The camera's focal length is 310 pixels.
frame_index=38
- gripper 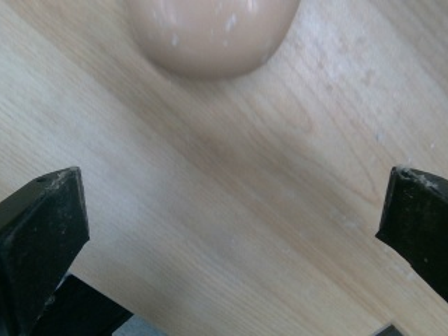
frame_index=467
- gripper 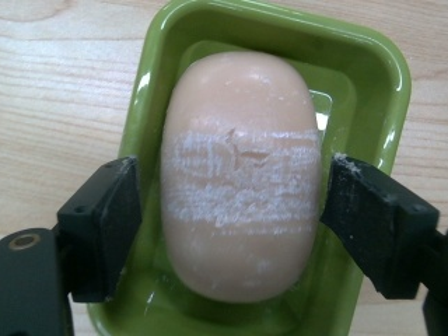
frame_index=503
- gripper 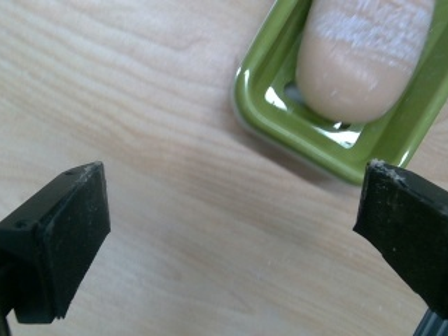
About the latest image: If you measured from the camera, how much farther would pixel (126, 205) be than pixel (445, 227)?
111mm.
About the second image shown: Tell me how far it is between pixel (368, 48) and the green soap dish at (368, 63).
7mm.
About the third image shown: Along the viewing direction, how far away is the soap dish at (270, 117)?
138mm.
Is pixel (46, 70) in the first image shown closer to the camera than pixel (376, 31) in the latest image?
Yes.
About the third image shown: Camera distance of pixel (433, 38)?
162mm.
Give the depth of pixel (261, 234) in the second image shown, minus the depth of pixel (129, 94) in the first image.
-41mm.
